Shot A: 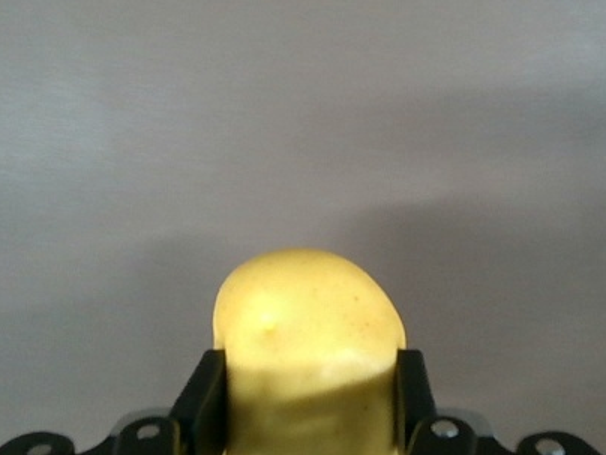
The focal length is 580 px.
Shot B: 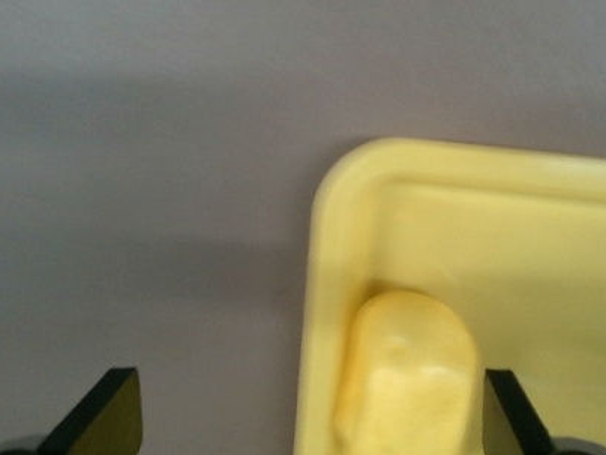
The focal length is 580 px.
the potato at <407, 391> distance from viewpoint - 24.9 cm
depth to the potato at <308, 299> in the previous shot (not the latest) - 16.0 cm
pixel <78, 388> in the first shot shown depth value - 28.9 cm
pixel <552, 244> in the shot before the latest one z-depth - 27.0 cm
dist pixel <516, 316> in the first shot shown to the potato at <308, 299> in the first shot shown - 15.6 cm
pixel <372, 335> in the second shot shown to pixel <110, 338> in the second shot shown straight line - 15.0 cm
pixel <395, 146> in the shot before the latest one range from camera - 26.5 cm
